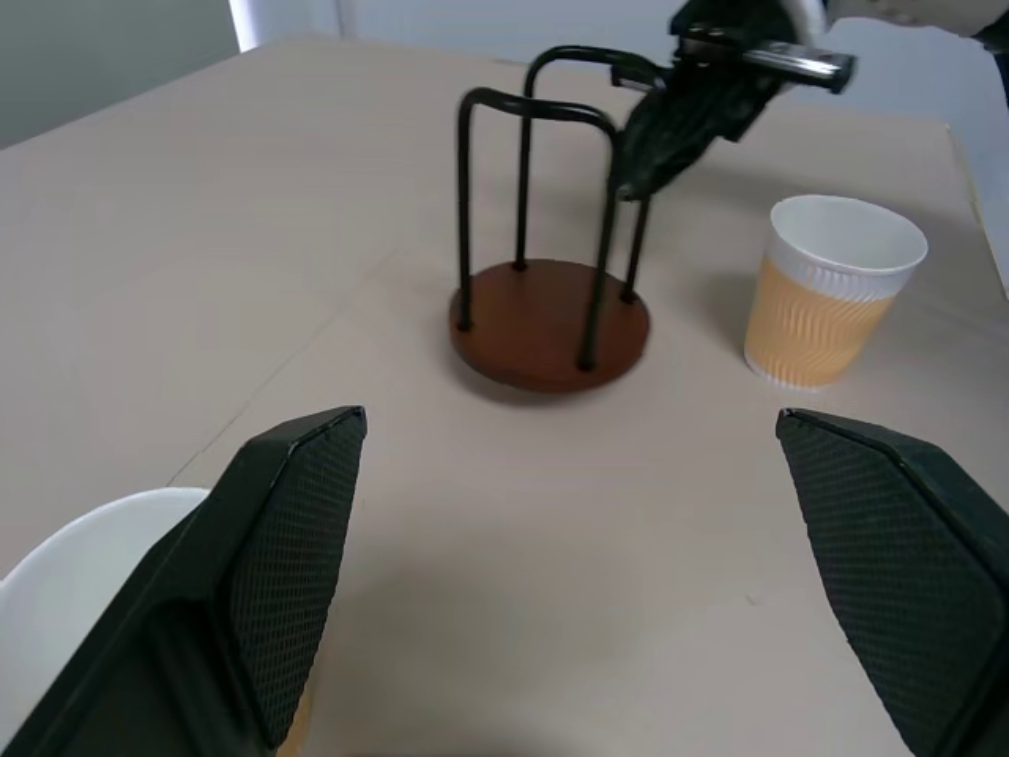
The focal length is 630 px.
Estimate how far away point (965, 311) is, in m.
0.379
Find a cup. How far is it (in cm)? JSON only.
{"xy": [831, 319], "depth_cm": 29.5}
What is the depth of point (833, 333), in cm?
30.1
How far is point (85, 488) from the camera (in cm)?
29.7
